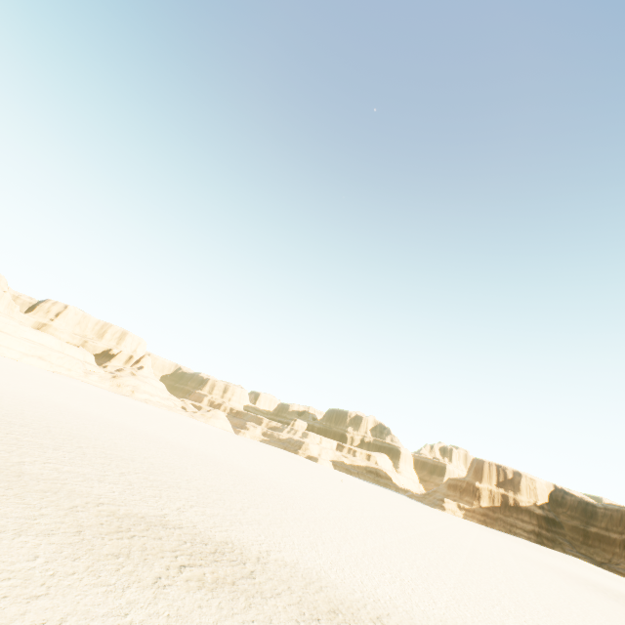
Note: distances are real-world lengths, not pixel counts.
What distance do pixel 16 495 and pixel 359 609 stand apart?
9218mm

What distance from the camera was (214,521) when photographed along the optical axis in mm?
11008

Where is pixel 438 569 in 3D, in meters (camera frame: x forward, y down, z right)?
(15.80, 13.01, 6.40)

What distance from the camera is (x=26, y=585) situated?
4938 mm

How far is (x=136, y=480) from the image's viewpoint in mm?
12578

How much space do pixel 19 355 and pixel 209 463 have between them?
243 feet

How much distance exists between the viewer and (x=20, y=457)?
34.6ft

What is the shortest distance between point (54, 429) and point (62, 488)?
984 cm

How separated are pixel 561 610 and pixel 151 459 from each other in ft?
76.5

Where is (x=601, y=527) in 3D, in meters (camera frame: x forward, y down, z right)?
(69.12, 47.63, 63.83)

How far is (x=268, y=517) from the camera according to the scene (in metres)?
14.2

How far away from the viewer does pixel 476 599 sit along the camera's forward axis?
42.6 ft

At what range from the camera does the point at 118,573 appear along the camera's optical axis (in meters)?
6.08

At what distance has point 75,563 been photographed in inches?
233

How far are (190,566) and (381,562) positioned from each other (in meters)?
9.59

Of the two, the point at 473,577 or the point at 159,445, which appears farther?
the point at 159,445

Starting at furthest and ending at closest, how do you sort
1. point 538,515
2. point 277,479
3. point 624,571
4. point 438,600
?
point 538,515, point 624,571, point 277,479, point 438,600

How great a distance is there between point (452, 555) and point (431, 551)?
9.12 feet

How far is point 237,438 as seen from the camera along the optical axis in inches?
3118

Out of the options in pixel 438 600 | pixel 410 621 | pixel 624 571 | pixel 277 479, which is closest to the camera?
pixel 410 621

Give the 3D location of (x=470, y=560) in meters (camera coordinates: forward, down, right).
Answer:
(22.05, 17.47, 11.13)

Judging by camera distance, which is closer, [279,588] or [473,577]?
[279,588]
